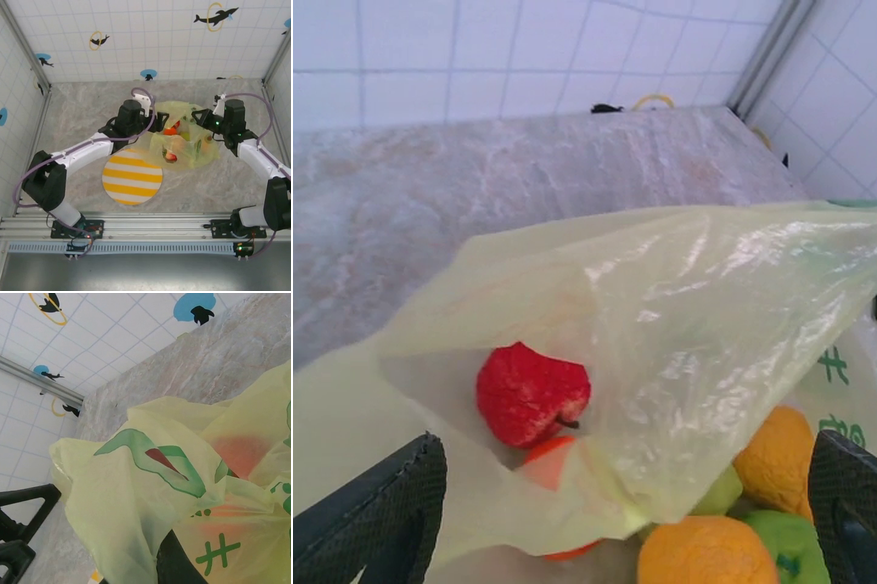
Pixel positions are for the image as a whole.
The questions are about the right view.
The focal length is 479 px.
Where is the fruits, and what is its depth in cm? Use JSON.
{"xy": [532, 391], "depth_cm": 26.6}
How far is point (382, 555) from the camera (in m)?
0.08
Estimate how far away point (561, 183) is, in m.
0.46
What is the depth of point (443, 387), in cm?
30.2
